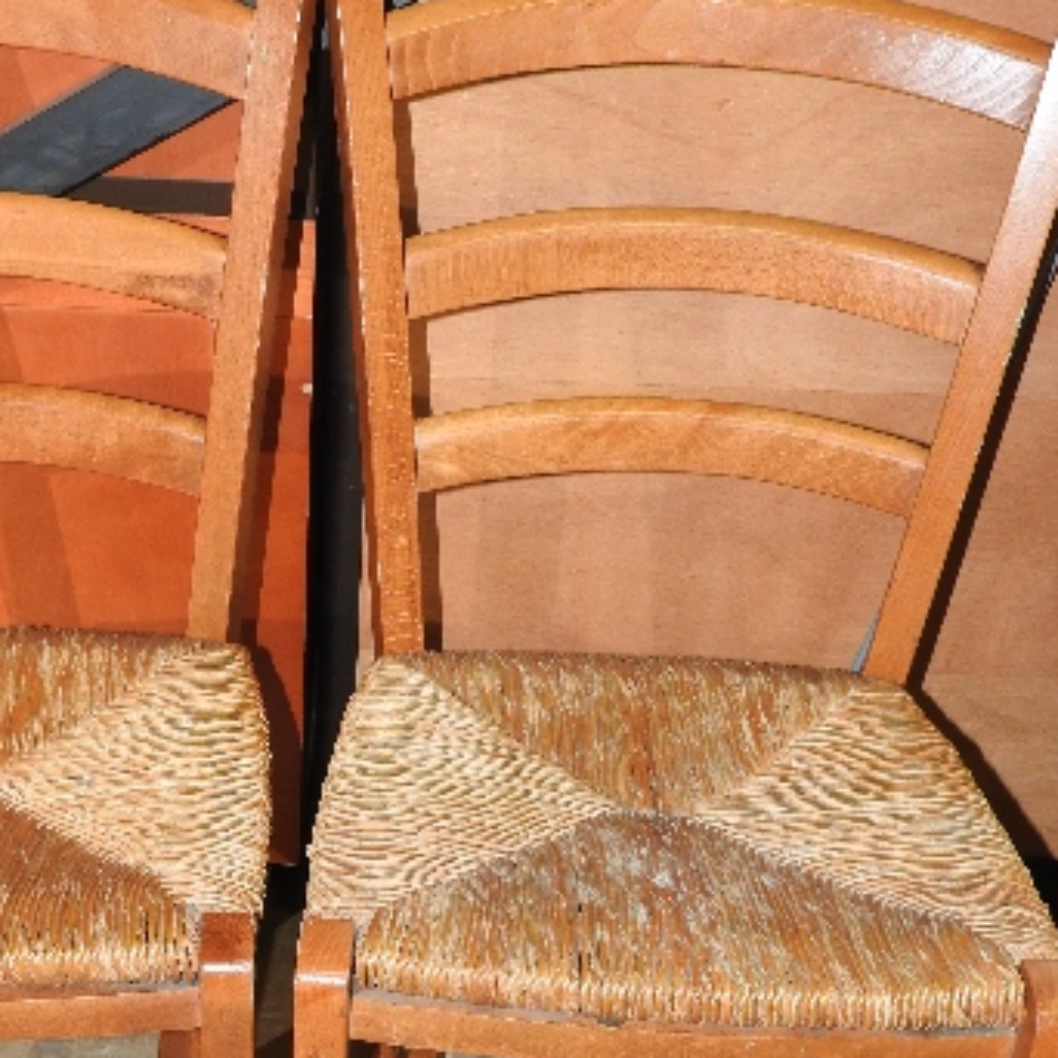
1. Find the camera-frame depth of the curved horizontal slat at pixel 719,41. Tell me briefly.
Depth: 1.63 metres.
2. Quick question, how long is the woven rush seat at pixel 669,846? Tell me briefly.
It comes to about 0.41 metres.
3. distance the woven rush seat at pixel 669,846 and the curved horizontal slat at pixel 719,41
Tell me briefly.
They're about 0.48 metres apart.
